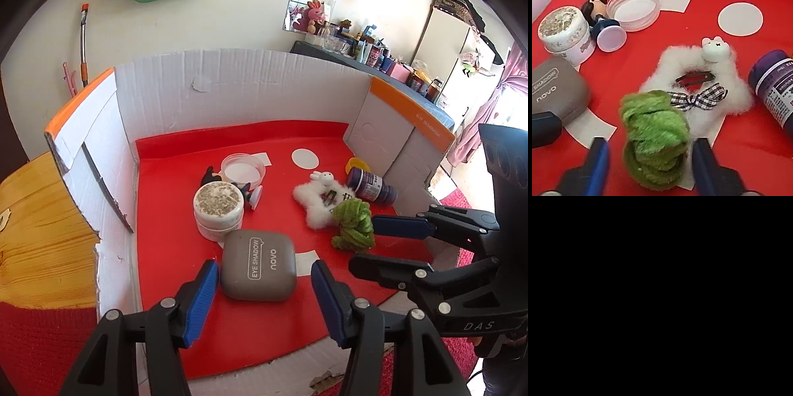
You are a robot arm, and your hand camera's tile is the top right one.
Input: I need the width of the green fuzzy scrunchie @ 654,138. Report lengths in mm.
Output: 27 mm
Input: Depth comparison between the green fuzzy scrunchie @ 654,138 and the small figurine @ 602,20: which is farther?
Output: the small figurine
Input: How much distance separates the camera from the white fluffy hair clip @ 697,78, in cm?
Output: 15.1 cm
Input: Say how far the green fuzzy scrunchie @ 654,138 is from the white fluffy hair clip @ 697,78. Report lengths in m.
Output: 0.056 m
